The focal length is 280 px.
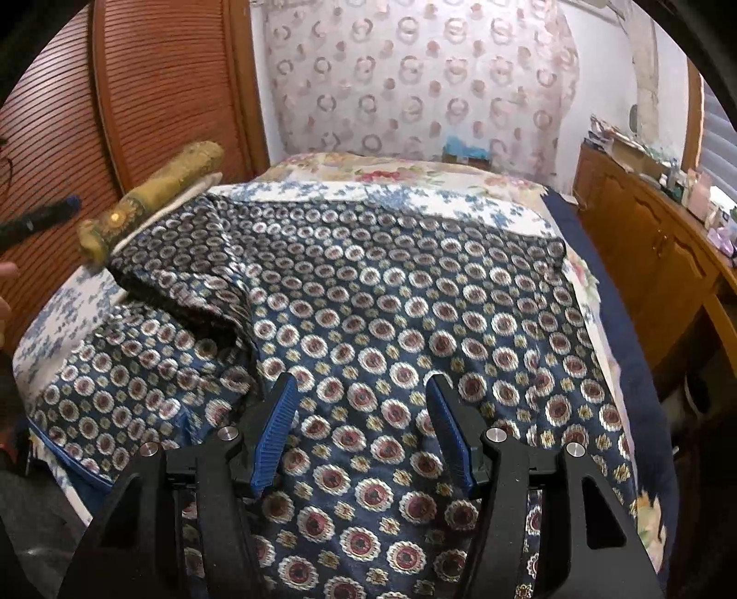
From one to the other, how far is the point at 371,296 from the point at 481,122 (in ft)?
6.513

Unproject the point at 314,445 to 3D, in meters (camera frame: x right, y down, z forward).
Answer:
(-0.022, 0.066, 0.120)

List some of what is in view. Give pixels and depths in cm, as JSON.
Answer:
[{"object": "patterned cloth", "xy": [415, 314], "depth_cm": 17.6}]

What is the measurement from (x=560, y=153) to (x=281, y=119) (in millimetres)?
2134

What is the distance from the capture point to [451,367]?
0.147 meters

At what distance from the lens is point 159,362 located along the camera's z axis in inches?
5.79

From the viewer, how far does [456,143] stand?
65.00 inches

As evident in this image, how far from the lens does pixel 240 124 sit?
1077mm

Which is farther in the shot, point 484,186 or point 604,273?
point 484,186

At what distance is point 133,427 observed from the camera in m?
0.113

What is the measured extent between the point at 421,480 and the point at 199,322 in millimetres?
163

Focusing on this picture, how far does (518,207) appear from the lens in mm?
317

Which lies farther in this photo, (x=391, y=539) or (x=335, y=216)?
(x=335, y=216)

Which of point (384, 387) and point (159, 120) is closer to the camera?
point (384, 387)

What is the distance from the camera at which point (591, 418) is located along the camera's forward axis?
102 millimetres

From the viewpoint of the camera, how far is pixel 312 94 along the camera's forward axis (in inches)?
65.29

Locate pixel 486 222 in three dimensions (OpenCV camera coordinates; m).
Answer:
(0.138, -0.092, 0.284)

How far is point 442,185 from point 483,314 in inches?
41.29
